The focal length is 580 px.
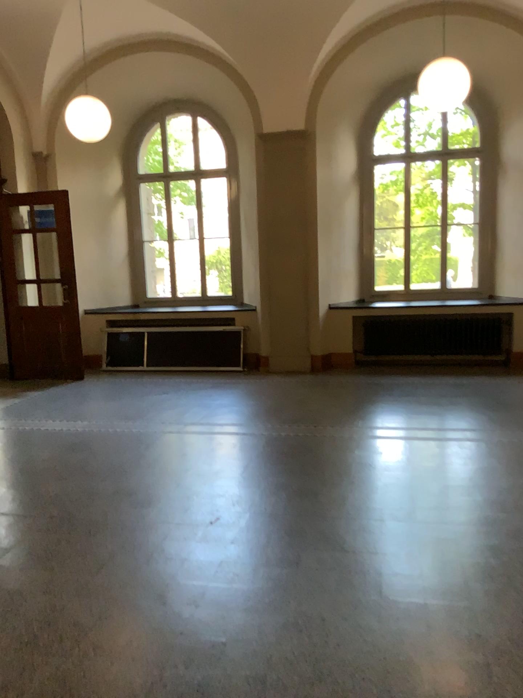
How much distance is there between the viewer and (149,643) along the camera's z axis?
232cm

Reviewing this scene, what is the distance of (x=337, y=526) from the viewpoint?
10.8 ft

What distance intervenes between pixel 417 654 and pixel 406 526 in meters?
1.11

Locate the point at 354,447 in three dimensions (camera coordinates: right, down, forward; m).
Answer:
(0.76, 0.86, 4.68)

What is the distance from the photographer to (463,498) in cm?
362

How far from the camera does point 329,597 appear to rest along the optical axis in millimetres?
2600

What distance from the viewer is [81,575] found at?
2871 millimetres

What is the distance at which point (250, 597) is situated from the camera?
8.62 feet

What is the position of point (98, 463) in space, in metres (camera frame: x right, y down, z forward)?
(-1.27, 0.95, 4.51)

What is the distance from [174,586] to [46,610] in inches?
22.6

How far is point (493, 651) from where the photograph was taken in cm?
221

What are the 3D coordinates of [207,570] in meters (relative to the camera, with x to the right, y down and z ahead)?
(-0.27, 1.14, 2.88)

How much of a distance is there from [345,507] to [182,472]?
1325 mm

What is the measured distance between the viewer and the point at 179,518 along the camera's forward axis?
3.50 metres

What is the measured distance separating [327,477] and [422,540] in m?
1.05

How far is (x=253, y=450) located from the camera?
4730 millimetres
